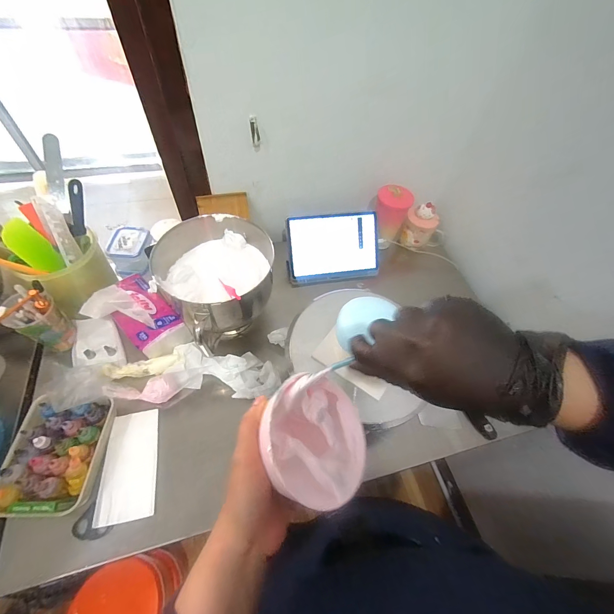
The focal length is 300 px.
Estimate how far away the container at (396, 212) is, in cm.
86.0
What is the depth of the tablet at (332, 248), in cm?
84.7
